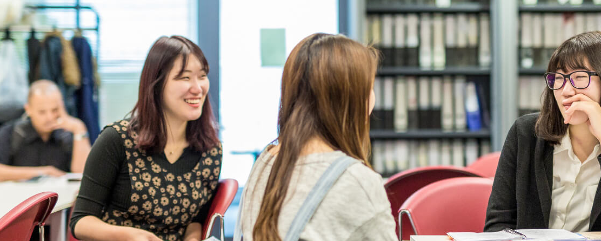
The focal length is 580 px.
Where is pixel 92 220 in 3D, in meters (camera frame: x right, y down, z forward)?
(-0.61, 0.29, 1.71)

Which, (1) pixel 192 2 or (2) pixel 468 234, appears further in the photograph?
(1) pixel 192 2

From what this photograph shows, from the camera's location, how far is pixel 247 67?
511cm

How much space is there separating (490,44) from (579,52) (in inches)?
109

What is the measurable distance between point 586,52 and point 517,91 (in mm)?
2781

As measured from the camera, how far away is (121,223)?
5.94 feet

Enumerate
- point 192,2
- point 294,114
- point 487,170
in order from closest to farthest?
point 294,114 → point 487,170 → point 192,2

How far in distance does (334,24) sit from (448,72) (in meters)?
1.32

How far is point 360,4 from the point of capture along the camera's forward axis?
415 cm

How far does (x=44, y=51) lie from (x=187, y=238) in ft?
9.99

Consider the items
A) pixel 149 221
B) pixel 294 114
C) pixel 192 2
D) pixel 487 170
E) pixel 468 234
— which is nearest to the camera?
pixel 294 114

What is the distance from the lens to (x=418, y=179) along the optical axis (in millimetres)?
2364

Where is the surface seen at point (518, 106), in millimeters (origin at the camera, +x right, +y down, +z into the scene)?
(1615, -100, 4251)

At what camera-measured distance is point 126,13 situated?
16.4 ft

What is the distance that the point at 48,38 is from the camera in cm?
440

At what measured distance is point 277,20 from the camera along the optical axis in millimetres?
5151

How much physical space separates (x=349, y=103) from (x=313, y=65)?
0.32 feet

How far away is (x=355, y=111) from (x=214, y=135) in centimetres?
102

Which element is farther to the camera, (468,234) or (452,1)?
(452,1)

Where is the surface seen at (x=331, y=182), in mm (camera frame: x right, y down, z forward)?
(54, 106, 995)

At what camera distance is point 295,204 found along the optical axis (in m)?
1.02

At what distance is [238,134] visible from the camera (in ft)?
16.9
